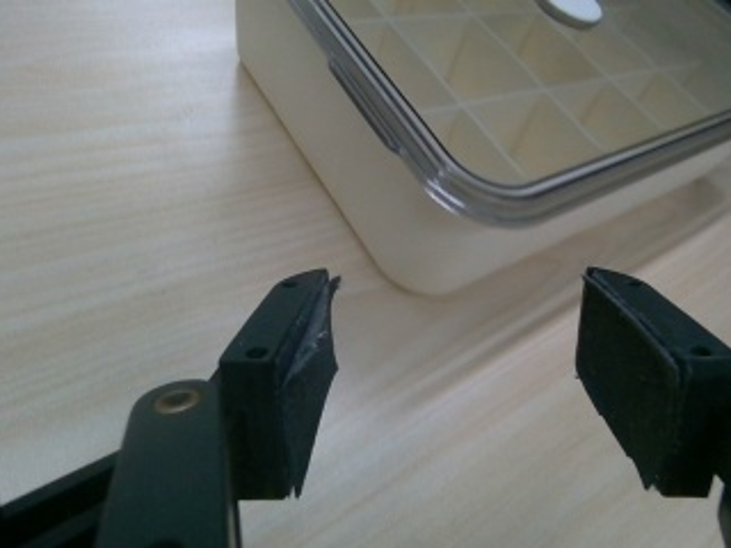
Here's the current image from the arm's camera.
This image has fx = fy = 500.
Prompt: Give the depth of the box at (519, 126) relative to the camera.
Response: approx. 245 mm

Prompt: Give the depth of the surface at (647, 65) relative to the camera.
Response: approx. 296 mm

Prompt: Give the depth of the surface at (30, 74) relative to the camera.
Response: approx. 228 mm

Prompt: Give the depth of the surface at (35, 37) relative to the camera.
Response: approx. 241 mm

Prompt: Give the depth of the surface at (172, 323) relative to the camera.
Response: approx. 182 mm

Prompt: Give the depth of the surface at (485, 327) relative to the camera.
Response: approx. 215 mm

